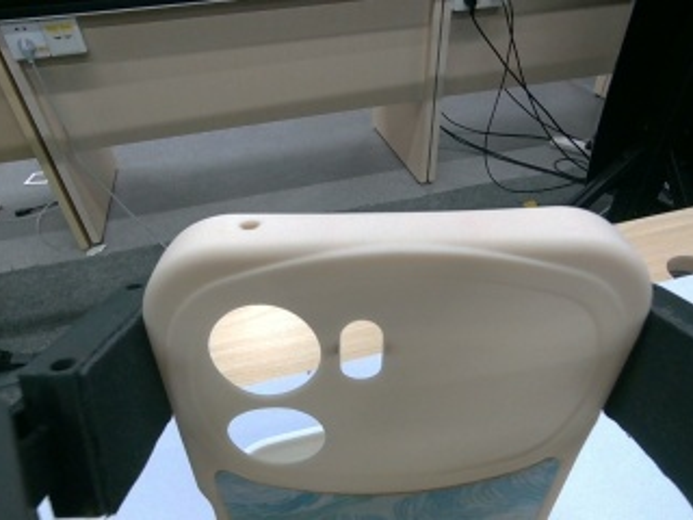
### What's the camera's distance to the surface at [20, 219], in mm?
1687 millimetres

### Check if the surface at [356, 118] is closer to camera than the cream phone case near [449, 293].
Nope

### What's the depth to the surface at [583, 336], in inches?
3.1 inches

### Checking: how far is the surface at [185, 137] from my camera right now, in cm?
217.5 centimetres

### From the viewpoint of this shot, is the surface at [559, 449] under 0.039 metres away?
Nope

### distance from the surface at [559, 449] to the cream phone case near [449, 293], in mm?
43 millimetres

